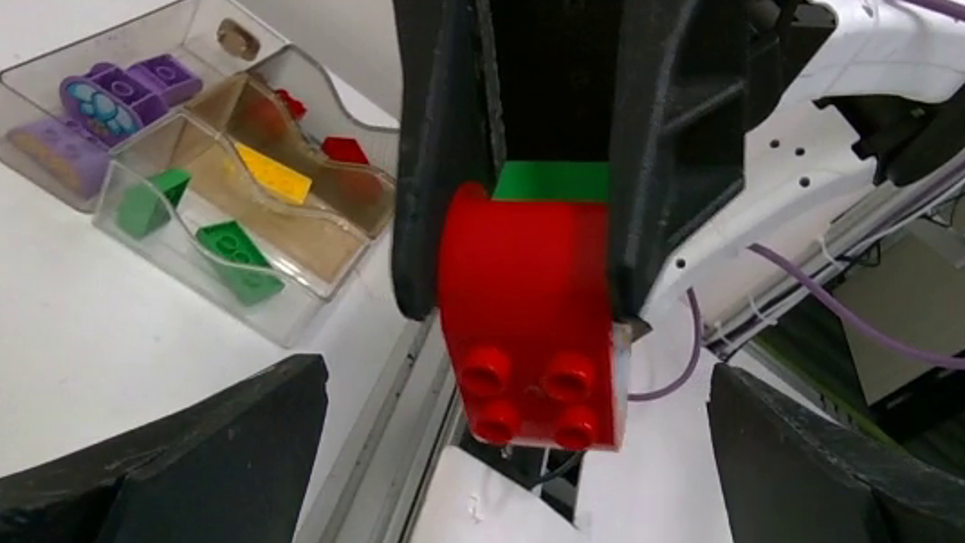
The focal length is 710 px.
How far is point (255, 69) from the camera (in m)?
0.572
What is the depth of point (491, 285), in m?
0.124
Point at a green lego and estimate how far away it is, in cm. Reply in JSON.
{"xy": [141, 211], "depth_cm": 44.6}
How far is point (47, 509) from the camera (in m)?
0.069
